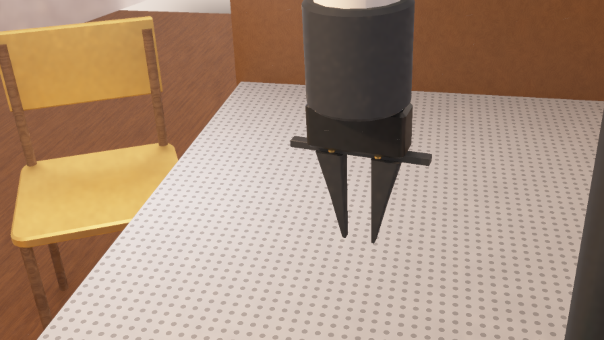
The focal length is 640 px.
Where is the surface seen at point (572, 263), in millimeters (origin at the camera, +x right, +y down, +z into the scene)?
(375, 129, 888)

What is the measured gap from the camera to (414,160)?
441 mm

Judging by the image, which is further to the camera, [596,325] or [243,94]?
[243,94]

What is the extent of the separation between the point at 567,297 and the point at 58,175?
142.8 cm

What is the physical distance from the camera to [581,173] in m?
1.105

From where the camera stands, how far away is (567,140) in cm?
121.5

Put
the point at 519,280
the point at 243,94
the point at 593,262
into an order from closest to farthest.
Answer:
the point at 593,262 < the point at 519,280 < the point at 243,94

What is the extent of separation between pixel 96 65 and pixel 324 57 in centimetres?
153.0

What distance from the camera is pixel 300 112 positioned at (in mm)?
1358

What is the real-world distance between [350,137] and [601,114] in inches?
41.51

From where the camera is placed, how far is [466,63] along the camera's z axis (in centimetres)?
139.4

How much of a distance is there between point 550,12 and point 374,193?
101.7 centimetres

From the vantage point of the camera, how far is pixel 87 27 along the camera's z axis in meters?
1.737

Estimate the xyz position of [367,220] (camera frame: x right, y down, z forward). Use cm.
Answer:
(10.2, 7.8, 99.4)

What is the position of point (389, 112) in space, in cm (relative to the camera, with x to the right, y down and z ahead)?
(5.6, -3.7, 41.0)

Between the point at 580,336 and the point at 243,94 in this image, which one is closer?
the point at 580,336

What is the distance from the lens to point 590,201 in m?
0.456

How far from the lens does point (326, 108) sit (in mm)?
413

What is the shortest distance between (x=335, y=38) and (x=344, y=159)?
0.106 metres

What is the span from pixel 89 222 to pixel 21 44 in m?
0.527

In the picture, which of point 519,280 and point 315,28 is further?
point 519,280

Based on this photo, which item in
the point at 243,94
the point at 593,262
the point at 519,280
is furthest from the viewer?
the point at 243,94

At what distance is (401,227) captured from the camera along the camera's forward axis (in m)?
0.976
